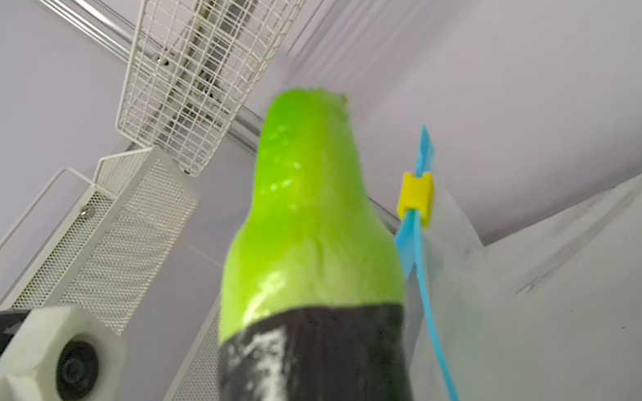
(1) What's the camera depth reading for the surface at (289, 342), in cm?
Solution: That's 7.8 cm.
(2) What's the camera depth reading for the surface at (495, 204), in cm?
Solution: That's 63.1 cm.
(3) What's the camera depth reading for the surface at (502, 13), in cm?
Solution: That's 45.4 cm.
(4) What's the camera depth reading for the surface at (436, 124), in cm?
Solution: That's 57.8 cm.
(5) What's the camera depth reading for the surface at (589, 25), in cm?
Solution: That's 43.1 cm.
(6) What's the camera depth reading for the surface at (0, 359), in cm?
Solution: That's 17.6 cm.
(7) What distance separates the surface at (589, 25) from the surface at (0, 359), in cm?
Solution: Roughly 43.9 cm.
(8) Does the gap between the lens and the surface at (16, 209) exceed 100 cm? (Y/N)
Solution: N
